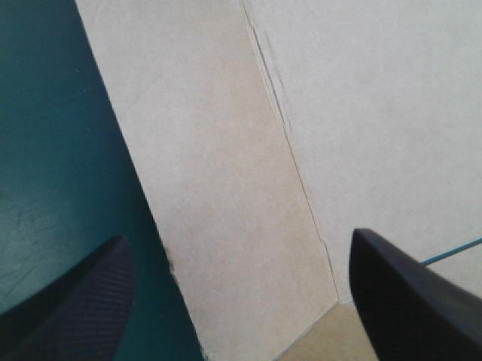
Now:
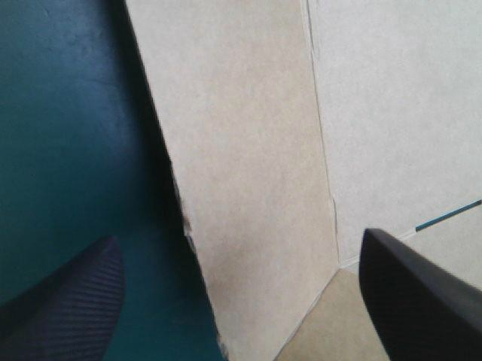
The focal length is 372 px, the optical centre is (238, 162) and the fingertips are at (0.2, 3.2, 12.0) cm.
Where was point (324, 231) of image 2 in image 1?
[314, 269]
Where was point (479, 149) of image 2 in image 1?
[476, 185]
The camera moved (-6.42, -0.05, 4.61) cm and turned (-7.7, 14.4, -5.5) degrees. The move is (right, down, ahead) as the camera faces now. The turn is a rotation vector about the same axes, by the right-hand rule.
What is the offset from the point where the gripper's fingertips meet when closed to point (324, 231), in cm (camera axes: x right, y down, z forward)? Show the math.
Same point in image 1: (314, 269)
Lens distortion: small
Without the rotation = (314, 269) rotated by (7.7, -14.4, 5.5) degrees = (211, 217)
Disparity in x = 211 - 324 = -113 px
Pixels from centre = 211 - 238 = -27 px
Depth = (focal length × move right - pixels from centre × move ahead) / disparity = (372 × (-6.42) - (-27) × 4.61) / (-113) = (-2388.24 - (-124.47)) / (-113) = -2263.77 / (-113) = 20.0 cm
Right of the camera = (x - centre x) × depth / focal length = (324 - 238) × 20.0 / 372 = 4.6 cm
Down from the camera = (y - centre y) × depth / focal length = (231 - 162) × 20.0 / 372 = 3.7 cm
Offset = (right, down, depth) - fingertips = (4.6, 3.7, 20.0) - (0.2, 3.2, 12.0) = (4.4, 0.5, 8.0) cm
Between the fingers? no
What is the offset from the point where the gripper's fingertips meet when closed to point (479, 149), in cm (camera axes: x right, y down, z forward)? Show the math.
Same point in image 1: (476, 185)
Lens distortion: small
Without the rotation = (476, 185) rotated by (7.7, -14.4, 5.5) degrees = (359, 151)
Disparity in x = 359 - 479 = -120 px
Pixels from centre = 359 - 238 = 121 px
Depth = (focal length × move right - pixels from centre × move ahead) / disparity = (372 × (-6.42) - 121 × 4.61) / (-120) = (-2388.24 - 557.81) / (-120) = -2946.05 / (-120) = 24.6 cm
Right of the camera ≈ 15.7 cm
Down from the camera ≈ -0.8 cm
Offset = (right, down, depth) - fingertips = (15.7, -0.8, 24.6) - (0.2, 3.2, 12.0) = (15.5, -4.0, 12.6) cm
Between the fingers? no
